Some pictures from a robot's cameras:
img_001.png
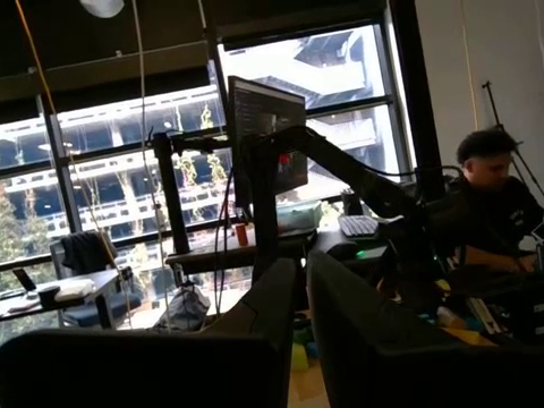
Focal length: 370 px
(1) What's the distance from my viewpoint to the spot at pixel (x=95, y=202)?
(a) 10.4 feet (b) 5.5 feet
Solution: a
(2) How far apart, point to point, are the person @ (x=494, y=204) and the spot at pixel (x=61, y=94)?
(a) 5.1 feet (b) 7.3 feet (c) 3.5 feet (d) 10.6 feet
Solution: d
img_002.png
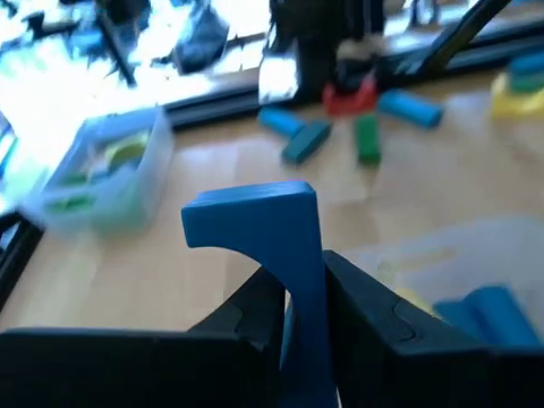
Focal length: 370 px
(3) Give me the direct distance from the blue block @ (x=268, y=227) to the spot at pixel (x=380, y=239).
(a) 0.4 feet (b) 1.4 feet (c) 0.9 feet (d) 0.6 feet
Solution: c
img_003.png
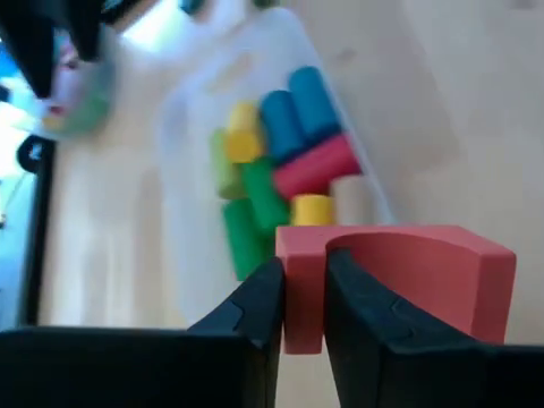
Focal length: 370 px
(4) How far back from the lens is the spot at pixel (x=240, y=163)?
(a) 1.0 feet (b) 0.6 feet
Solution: a
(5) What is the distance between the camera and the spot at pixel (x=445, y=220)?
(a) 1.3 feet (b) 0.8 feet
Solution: b
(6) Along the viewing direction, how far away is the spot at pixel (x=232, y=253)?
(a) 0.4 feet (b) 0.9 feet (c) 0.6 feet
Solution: b
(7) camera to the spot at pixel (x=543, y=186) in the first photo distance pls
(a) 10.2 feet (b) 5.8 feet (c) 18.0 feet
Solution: a
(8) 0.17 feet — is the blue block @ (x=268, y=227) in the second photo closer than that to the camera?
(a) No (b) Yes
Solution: a
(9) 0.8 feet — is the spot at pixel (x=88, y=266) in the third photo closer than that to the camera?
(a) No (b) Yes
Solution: a
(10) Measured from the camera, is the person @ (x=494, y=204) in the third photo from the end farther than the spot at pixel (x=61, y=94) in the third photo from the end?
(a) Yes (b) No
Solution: b
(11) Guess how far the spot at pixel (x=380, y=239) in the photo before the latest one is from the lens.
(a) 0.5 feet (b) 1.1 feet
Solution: b
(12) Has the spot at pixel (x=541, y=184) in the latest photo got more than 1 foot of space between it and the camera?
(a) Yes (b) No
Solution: b
